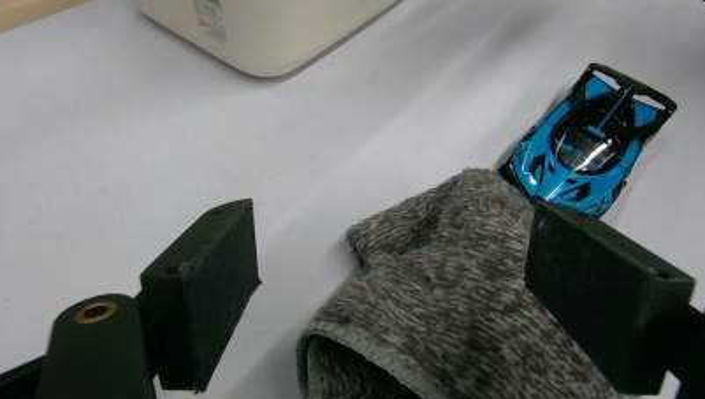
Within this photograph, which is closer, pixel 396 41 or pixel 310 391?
pixel 310 391

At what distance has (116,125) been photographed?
0.822 ft

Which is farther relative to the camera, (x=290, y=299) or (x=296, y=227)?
(x=296, y=227)

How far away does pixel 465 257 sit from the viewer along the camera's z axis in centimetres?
13.1

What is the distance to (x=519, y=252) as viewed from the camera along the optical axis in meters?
0.129

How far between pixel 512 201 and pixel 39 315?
218 mm

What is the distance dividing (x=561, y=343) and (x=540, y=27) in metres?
0.365

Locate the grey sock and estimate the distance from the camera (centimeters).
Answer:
[443,294], 12.4 centimeters

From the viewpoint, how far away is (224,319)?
0.078 metres

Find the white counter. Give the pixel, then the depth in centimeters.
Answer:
(118,136), 24.6 centimeters

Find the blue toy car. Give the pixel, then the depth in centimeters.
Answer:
(591, 145), 24.9 centimeters

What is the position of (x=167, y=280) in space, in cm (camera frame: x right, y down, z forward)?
(-3.0, 1.3, 6.3)

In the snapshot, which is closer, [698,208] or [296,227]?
[296,227]

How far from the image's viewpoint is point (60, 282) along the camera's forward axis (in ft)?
0.623

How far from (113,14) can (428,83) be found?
268mm

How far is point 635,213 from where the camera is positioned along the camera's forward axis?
0.251 meters

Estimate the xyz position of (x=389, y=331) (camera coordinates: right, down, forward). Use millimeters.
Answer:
(11, 39, 113)

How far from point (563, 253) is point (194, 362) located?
7.8cm

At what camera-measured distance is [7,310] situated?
0.180m

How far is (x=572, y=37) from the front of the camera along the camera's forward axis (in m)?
0.372
